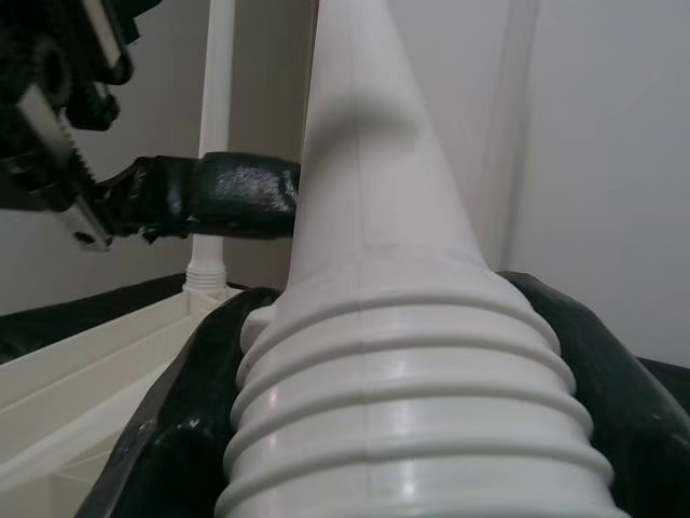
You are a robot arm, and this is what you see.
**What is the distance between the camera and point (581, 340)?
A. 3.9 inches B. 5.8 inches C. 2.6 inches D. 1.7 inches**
C

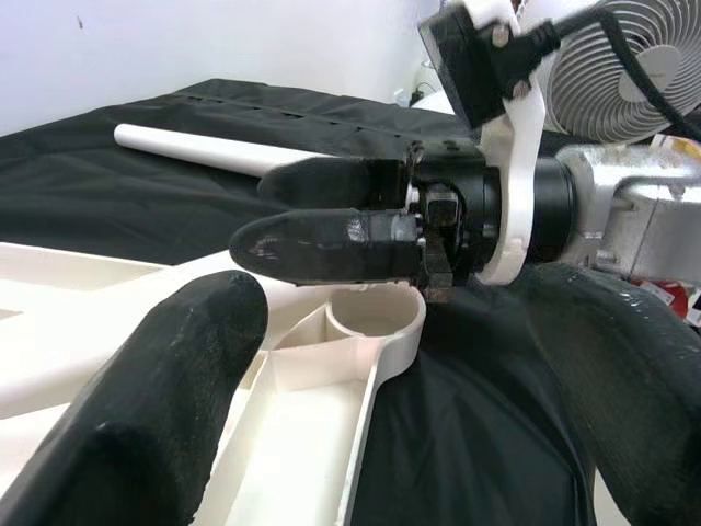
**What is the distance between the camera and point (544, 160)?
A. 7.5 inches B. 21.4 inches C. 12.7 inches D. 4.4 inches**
A

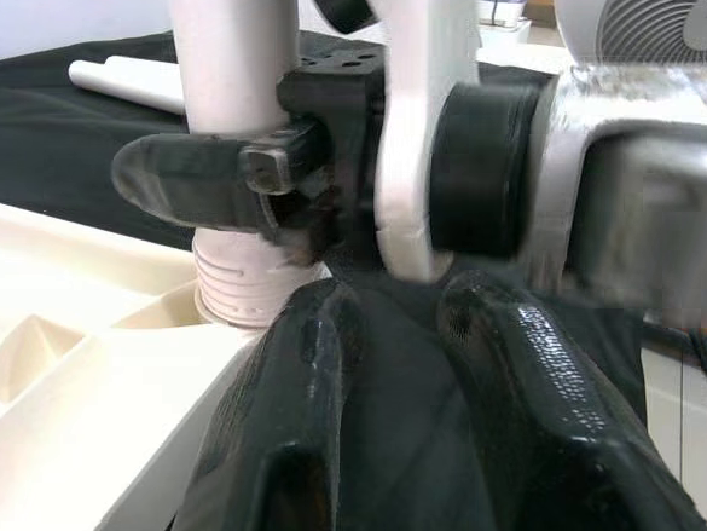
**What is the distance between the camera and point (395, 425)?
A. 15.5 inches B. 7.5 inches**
B

